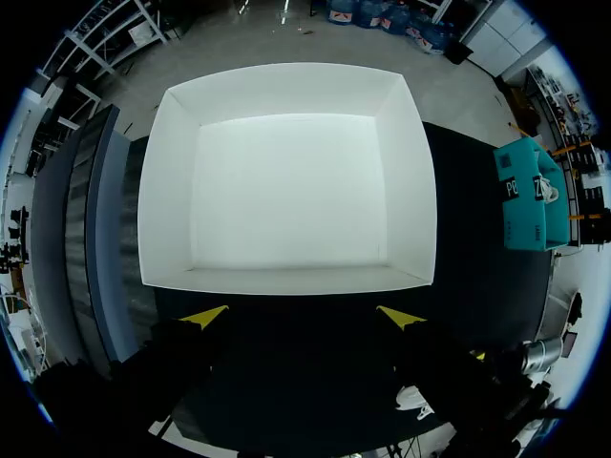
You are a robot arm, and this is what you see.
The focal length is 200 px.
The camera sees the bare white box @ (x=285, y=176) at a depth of 13.6 inches.
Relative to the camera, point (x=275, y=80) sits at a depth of 9.7 inches.
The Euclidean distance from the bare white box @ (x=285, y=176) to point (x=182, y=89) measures 9.7 inches.
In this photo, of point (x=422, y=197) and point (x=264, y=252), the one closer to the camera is point (x=422, y=197).
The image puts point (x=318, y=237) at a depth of 13.7 inches.
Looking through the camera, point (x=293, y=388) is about 13.6 inches away.
